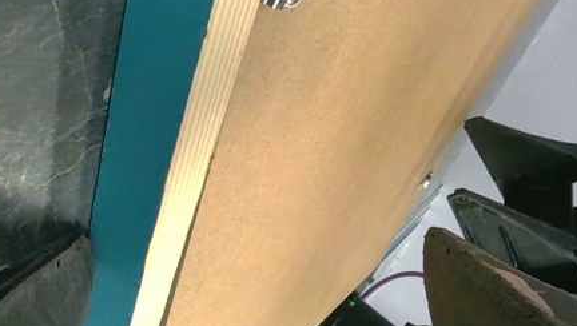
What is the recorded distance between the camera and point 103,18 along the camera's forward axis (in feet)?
0.35

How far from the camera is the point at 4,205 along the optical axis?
0.12m

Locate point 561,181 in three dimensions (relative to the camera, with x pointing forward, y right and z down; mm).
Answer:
(434, 201, 13)

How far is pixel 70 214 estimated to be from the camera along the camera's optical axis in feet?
0.45

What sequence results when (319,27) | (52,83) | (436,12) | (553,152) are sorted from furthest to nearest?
1. (553,152)
2. (436,12)
3. (319,27)
4. (52,83)

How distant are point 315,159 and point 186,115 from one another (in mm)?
117

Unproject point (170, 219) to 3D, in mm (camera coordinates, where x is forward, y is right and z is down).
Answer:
(138, -29, 14)

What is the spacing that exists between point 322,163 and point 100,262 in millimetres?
115

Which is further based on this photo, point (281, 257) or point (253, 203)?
point (281, 257)

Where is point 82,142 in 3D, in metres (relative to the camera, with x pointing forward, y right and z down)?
(0.124, -0.045, -0.005)

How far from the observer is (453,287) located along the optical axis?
12.3 centimetres

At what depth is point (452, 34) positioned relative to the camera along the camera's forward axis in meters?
0.29

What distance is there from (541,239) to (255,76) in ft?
0.89

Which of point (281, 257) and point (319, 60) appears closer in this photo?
point (319, 60)

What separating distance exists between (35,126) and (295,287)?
0.816 ft

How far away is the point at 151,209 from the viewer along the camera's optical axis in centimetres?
13.2

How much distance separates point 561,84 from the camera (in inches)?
28.55

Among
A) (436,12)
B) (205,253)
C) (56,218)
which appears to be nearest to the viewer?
(56,218)

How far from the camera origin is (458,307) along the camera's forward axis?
0.393 ft

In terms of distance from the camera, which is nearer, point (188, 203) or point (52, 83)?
point (52, 83)

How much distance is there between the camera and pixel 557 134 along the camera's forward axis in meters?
0.74

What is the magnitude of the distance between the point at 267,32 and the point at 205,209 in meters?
0.06

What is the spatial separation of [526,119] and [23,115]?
745mm
